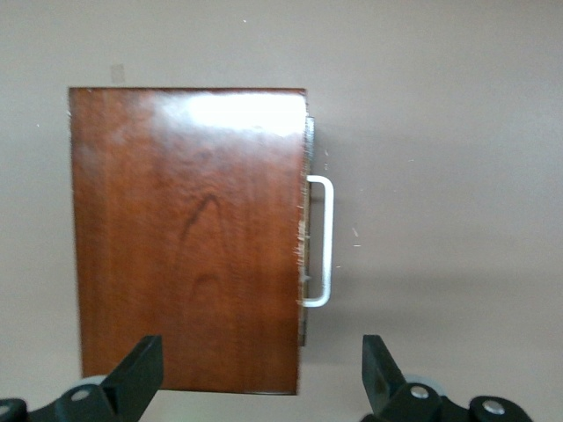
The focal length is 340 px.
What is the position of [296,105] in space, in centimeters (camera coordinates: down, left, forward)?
(-11.4, -1.2, 35.6)

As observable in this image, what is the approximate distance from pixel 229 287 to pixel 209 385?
12.1cm

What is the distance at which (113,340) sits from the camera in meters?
0.39

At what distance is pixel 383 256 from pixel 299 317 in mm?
253

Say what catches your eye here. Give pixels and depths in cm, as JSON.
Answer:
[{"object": "box", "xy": [189, 238], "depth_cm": 37.5}]

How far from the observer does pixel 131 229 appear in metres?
0.38

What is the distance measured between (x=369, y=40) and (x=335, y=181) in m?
0.23

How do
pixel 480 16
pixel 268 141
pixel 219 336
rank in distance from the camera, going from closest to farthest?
pixel 268 141 → pixel 219 336 → pixel 480 16

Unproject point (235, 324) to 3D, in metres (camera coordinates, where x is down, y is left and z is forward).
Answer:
(0.124, 0.055, 0.384)

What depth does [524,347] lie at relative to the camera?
0.58 meters

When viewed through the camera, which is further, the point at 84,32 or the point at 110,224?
the point at 84,32

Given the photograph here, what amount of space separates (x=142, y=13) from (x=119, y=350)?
51.5 centimetres

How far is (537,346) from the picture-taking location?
583 mm

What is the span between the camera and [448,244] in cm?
57.2

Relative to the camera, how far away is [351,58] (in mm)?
546

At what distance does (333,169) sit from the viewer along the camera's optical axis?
1.858 ft

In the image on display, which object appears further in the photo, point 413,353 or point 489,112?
point 413,353

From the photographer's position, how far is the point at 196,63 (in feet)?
1.83
